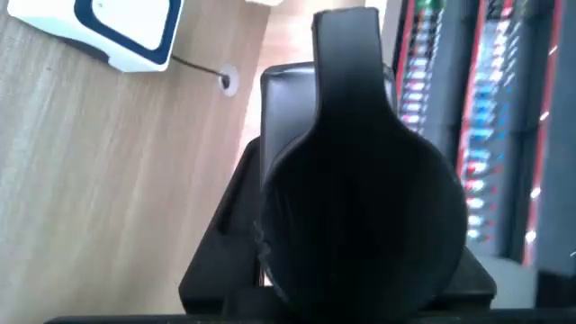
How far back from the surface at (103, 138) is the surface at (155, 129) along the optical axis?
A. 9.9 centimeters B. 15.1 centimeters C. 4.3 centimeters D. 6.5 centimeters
D
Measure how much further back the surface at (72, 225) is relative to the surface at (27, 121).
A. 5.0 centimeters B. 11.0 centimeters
A
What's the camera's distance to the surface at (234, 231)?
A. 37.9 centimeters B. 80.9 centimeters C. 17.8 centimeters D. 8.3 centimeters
D
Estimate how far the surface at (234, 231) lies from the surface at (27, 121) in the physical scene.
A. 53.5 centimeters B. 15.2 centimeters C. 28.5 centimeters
C
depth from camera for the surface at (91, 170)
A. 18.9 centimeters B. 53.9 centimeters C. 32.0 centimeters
C
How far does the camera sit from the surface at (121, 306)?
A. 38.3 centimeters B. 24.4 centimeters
A
